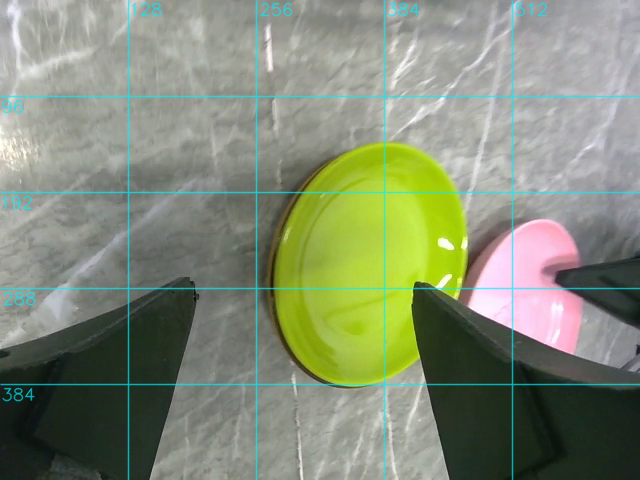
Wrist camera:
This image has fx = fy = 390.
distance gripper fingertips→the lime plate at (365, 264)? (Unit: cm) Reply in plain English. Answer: My estimate: 10.9 centimetres.
